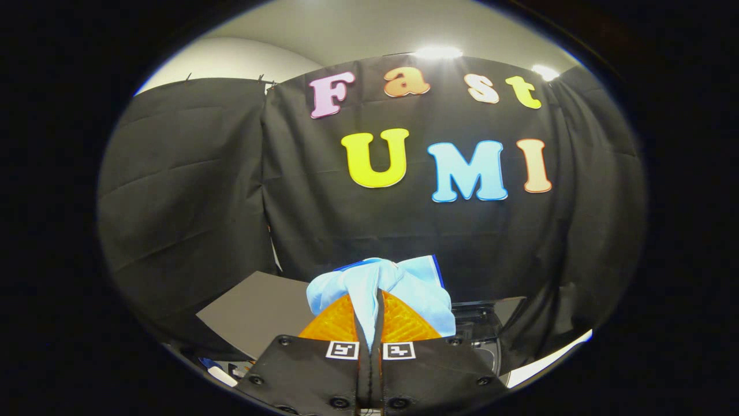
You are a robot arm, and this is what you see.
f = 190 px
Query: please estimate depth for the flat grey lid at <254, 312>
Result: The depth is 0.323 m.
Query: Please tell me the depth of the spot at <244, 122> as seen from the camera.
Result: 0.730 m, roughly.
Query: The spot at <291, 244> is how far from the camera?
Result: Close to 0.939 m.
